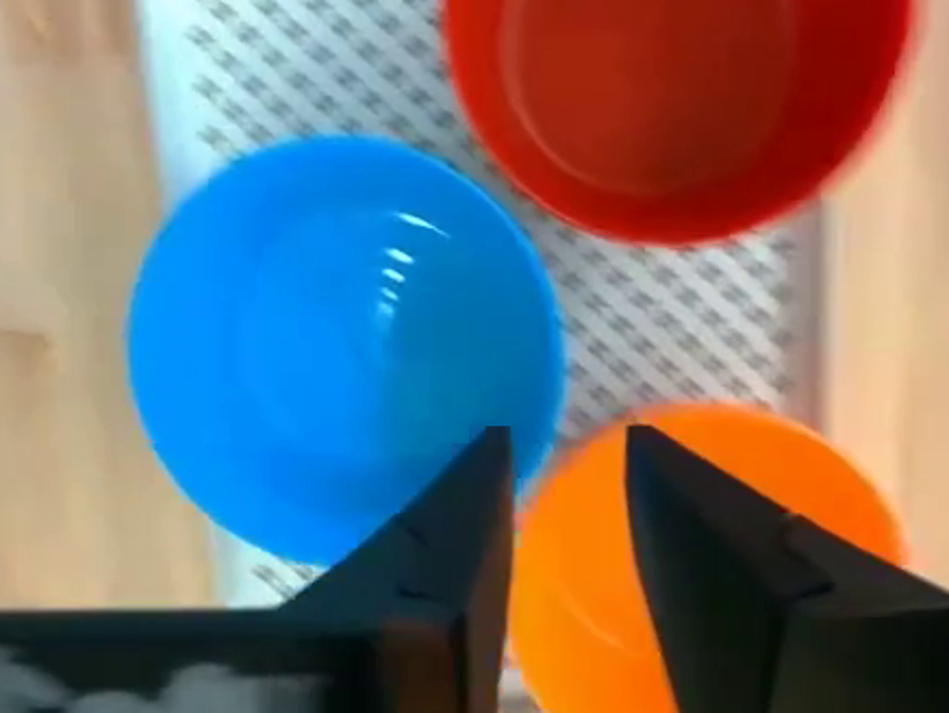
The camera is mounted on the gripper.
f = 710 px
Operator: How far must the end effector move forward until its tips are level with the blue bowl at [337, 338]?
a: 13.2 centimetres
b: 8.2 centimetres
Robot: a
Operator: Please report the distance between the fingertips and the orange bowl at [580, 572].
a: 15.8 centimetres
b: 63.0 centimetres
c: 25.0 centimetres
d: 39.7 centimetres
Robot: a
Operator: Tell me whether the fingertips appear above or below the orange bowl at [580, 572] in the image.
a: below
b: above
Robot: b
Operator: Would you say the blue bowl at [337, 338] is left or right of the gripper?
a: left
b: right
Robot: a
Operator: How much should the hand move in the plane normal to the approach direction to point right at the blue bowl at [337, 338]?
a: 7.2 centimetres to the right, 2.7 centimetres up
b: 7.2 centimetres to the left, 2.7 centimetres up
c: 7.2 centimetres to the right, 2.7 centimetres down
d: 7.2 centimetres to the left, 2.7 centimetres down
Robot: d
